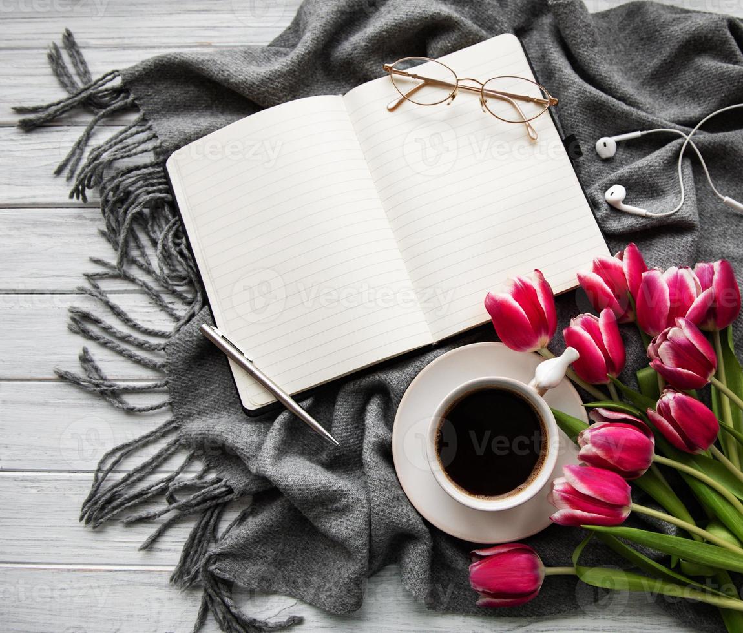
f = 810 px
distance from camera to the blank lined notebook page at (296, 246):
61 cm.
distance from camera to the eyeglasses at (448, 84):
63 cm.
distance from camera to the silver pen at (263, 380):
60 cm.
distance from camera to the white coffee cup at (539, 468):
58 cm.
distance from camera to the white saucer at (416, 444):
60 cm.
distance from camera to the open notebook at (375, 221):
62 cm.
